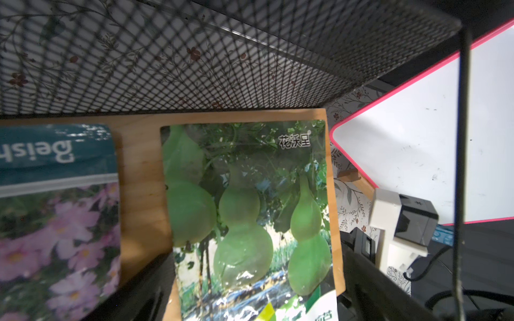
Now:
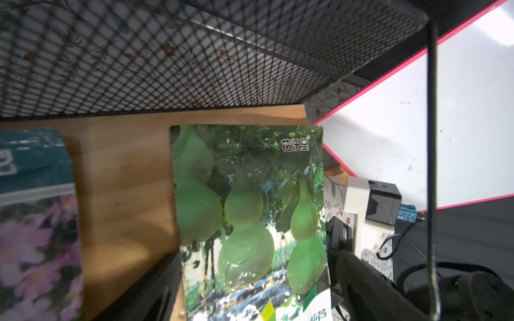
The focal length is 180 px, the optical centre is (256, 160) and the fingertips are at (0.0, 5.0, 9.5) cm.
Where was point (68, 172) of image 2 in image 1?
[114, 163]
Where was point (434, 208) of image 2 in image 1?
[461, 221]
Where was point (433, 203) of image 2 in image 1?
[461, 215]
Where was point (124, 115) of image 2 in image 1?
[151, 114]
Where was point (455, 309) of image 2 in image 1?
out of view
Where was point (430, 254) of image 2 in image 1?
[456, 266]
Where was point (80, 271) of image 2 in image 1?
[119, 251]
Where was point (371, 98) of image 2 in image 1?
[394, 103]
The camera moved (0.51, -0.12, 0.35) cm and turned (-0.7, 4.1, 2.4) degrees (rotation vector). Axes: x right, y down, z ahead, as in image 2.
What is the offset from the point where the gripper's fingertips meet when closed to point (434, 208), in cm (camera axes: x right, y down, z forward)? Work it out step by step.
Match in image 1: (461, 221)
Lens distortion: small
With the camera's turn undone = (461, 221) rotated by (0.7, -4.1, -2.4) degrees = (435, 206)
Shift in y = 206 − 208 = -2 px, too small to triangulate
Estimated depth ≈ 8.9 cm
Right of the camera ≈ 8.8 cm
Down from the camera ≈ 2.2 cm
Offset = (right, down, depth) − fingertips = (8.8, 2.2, 8.9) − (0.0, 5.0, 9.5) = (8.8, -2.8, -0.6) cm
Would closing now pinch that exact spot? no
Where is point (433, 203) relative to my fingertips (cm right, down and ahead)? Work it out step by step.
Match in image 1: (461, 215)
Lens distortion: small
With the camera's turn undone = (461, 215) rotated by (0.7, -4.1, -2.4) degrees = (435, 201)
Shift in x = 435 − 433 = 2 px, too small to triangulate
Estimated depth ≈ 8.9 cm
Right of the camera = (x − centre x) × depth / focal length = (433 − 256) × 8.9 / 180 = 8.8 cm
Down from the camera = (y − centre y) × depth / focal length = (203 − 160) × 8.9 / 180 = 2.1 cm
Offset = (right, down, depth) − fingertips = (8.8, 2.1, 8.9) − (0.0, 5.0, 9.5) = (8.8, -2.9, -0.6) cm
Would closing now pinch that exact spot? no
